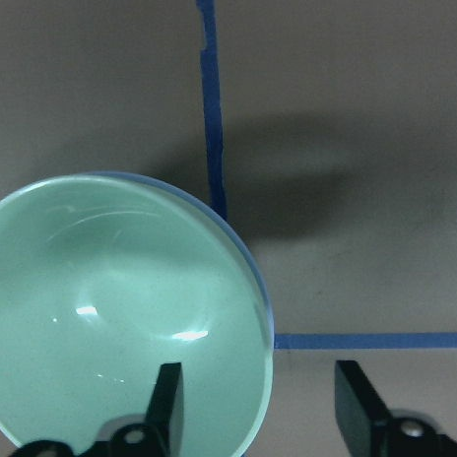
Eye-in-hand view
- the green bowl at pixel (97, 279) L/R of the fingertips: left
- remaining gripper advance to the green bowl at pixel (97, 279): 11.6 centimetres
